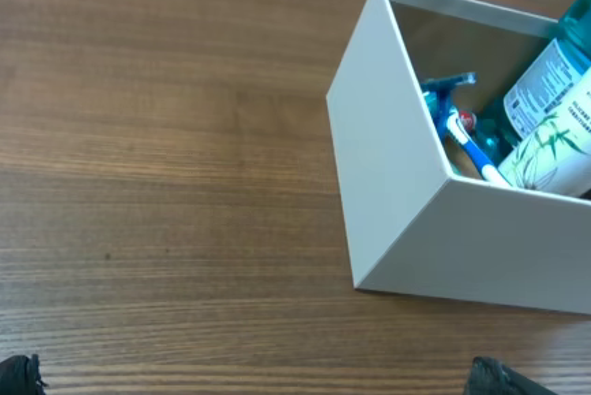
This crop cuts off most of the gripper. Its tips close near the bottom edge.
Operator: how far ahead of the gripper tips is the toothbrush @ (459, 133) along its axis
Report lengths in mm.
Robot: 213
Operator: Is the toothbrush @ (459, 133) on the left or right of the gripper as seen in the photo?
Robot: right
